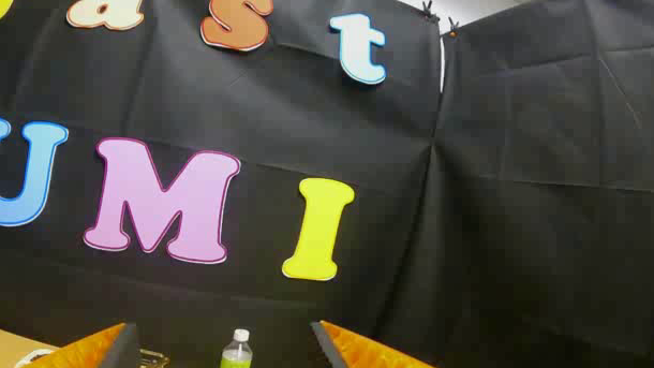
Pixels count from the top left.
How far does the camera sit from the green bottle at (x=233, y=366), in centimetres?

59.0 centimetres

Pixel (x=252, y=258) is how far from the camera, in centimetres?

87.0 centimetres

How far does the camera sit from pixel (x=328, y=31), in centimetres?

102.4 centimetres

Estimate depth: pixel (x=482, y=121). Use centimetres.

102.2 centimetres

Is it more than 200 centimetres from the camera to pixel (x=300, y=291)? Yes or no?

no

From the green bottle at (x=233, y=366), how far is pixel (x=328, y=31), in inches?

42.2 inches

